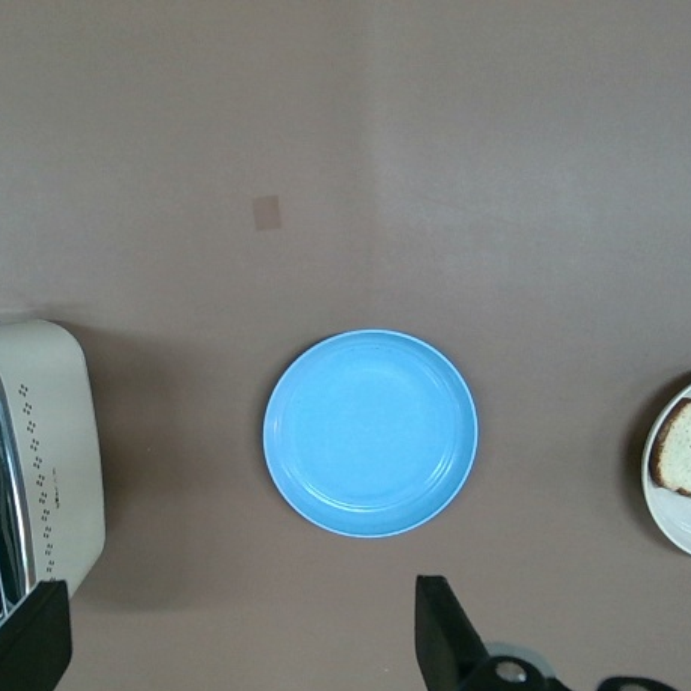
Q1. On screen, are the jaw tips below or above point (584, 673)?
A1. Above

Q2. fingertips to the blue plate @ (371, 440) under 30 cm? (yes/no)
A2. No

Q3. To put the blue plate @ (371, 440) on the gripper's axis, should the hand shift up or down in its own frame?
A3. Down

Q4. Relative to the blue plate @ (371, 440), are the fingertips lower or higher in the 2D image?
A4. Lower

